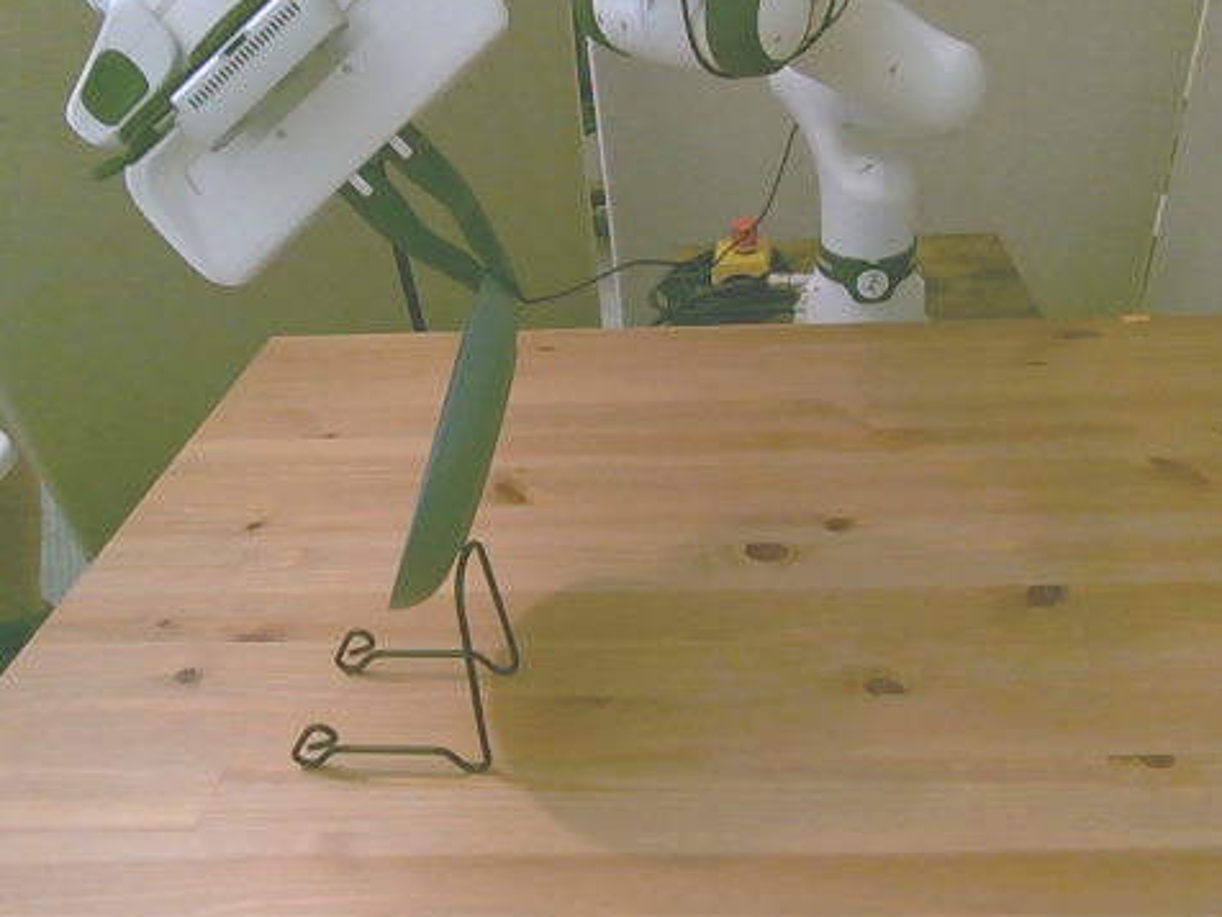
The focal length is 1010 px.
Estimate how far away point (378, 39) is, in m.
0.478
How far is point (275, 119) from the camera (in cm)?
48.1
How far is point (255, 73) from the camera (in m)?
0.474
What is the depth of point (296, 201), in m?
0.492
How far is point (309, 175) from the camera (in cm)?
48.9
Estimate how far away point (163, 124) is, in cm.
46.5
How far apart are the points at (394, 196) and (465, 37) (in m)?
0.086
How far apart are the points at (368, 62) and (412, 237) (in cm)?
8.5
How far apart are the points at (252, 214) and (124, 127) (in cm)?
6.4
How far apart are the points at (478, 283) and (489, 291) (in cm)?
0.6
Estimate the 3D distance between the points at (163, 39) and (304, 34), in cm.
6.0
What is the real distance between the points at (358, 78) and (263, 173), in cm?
6.5
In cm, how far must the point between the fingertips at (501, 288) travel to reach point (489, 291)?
1.2
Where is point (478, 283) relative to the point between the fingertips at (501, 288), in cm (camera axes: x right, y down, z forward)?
-0.9, -0.1, -1.3
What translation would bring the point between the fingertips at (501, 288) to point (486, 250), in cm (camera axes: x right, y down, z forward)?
-0.4, -1.8, -1.7
